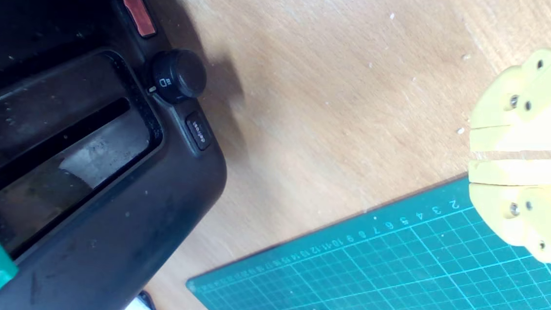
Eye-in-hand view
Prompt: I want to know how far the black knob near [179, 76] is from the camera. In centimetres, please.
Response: ~25.0 cm

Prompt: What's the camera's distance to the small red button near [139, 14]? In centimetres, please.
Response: ~25.5 cm

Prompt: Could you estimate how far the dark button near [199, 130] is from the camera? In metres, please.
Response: ~0.290 m

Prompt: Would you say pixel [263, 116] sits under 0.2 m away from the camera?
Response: no

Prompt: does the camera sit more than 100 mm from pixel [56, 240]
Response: yes

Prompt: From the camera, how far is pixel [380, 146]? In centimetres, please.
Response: ~29.0 cm

